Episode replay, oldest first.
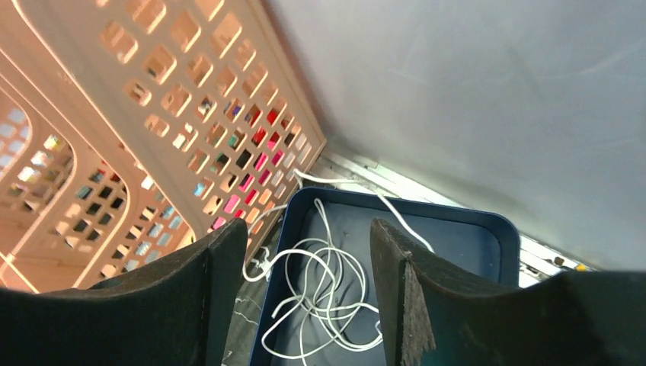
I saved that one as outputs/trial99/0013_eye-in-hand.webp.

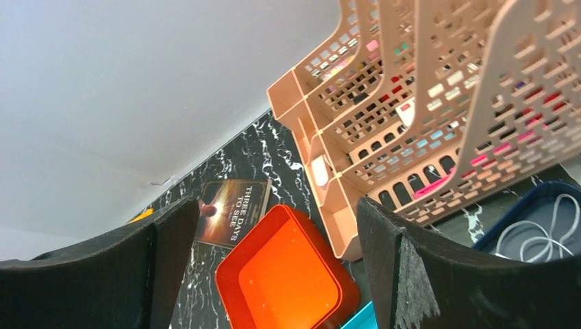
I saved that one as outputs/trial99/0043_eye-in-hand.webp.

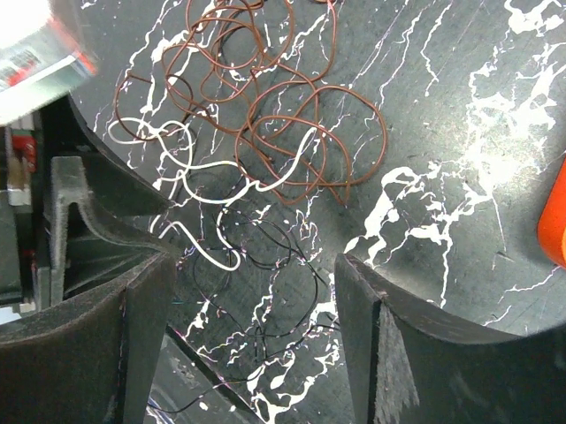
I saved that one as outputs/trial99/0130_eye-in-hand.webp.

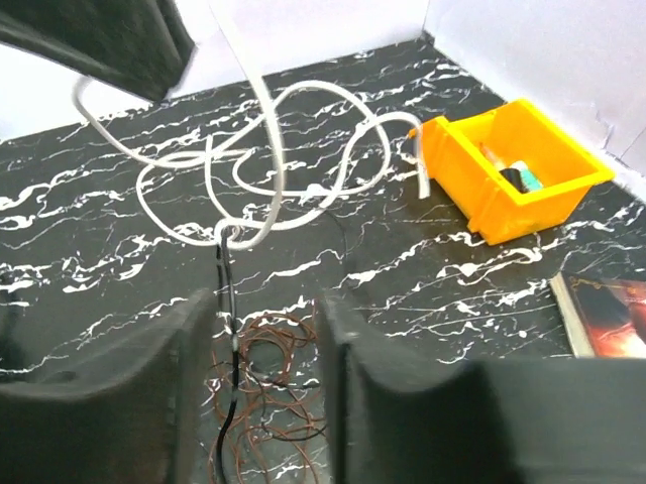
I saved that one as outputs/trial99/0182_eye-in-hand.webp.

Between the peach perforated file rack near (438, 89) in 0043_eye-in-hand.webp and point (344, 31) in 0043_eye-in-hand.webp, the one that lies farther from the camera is point (344, 31) in 0043_eye-in-hand.webp.
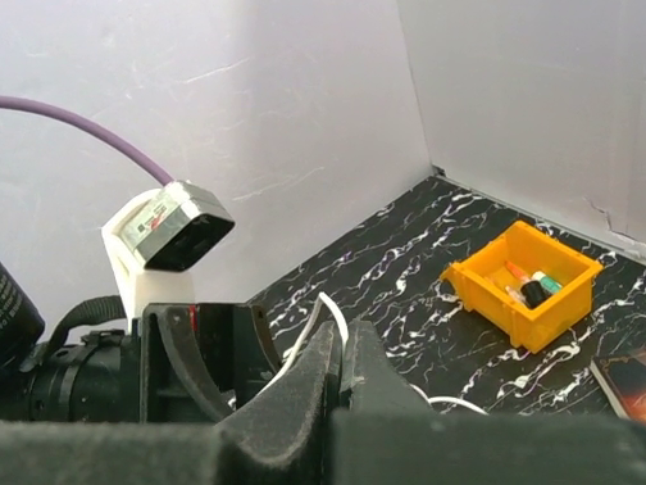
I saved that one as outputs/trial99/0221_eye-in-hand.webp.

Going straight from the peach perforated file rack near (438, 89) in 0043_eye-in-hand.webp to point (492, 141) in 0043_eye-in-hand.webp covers 9.0 centimetres.
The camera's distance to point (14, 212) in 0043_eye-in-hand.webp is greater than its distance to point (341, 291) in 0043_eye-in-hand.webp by 42.3 centimetres.
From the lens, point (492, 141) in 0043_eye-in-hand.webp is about 25.5 centimetres away.
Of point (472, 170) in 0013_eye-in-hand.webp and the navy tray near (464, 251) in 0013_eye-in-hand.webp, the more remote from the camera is the navy tray near (464, 251) in 0013_eye-in-hand.webp.
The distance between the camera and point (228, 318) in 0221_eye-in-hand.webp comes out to 31.5 centimetres.
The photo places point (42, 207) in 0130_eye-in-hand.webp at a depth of 16.7 centimetres.
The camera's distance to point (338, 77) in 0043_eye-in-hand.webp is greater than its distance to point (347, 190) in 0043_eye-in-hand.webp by 7.8 centimetres.
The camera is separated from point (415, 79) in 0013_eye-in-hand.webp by 18.5 centimetres.
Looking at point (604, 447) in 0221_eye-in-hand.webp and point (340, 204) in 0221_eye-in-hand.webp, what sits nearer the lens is point (604, 447) in 0221_eye-in-hand.webp.
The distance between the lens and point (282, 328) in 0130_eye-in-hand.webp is 28.2 centimetres.
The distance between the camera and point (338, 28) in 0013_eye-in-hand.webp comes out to 18.1 centimetres.
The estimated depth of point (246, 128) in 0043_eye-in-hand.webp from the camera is 70.3 centimetres.
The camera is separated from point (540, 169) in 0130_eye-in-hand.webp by 21.4 centimetres.
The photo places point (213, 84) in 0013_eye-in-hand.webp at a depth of 19.1 centimetres.
